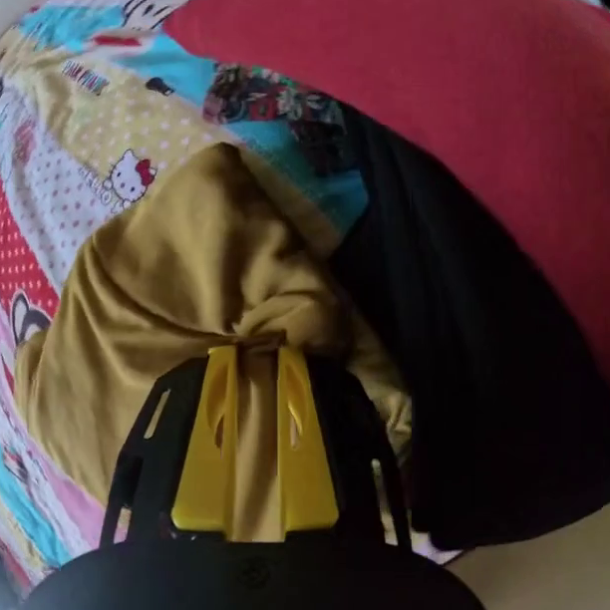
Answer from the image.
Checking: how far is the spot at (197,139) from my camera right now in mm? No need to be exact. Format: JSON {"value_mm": 196}
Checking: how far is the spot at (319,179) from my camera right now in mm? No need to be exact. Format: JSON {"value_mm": 191}
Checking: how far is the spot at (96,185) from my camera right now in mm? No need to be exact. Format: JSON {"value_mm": 207}
